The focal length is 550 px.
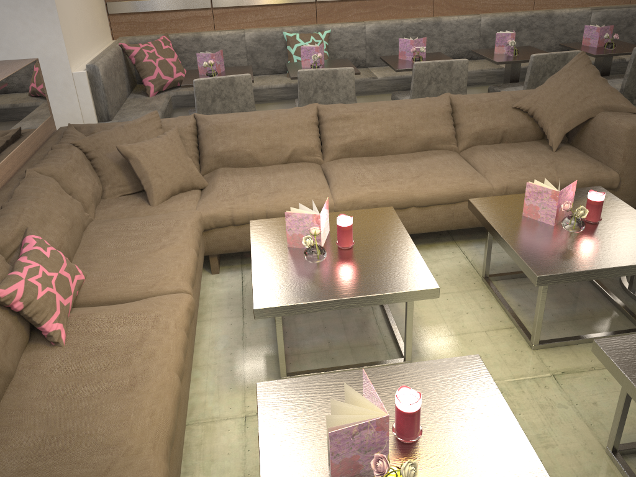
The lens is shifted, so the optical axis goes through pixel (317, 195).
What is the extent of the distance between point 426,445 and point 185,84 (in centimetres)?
308

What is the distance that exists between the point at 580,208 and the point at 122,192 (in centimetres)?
212

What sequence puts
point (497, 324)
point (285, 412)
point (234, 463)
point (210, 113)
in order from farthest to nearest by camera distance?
point (210, 113) → point (497, 324) → point (234, 463) → point (285, 412)

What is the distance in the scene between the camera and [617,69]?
15.9 ft

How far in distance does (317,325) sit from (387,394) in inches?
37.1

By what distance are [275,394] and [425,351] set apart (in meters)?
0.92

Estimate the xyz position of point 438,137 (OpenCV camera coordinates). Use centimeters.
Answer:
(69, -33, 314)

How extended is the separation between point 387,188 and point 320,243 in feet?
2.27

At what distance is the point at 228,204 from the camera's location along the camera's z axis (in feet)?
8.78

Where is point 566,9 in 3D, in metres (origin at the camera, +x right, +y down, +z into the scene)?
(2.27, -1.70, 5.01)

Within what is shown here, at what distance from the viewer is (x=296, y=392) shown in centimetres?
152

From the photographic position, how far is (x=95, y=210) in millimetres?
2650

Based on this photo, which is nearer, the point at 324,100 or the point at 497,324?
the point at 497,324

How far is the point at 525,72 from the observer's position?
15.6 feet

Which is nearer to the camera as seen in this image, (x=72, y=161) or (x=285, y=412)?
(x=285, y=412)

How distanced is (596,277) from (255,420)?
134cm

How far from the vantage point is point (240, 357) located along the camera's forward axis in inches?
88.7

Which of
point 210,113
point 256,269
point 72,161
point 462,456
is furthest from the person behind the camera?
point 210,113

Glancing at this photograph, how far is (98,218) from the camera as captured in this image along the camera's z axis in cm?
260

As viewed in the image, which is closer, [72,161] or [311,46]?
[72,161]

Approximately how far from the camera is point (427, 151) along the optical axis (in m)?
3.16

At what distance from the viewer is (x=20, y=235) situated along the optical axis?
1992 mm

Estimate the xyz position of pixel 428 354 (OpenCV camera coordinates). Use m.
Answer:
(0.45, 0.64, 2.22)
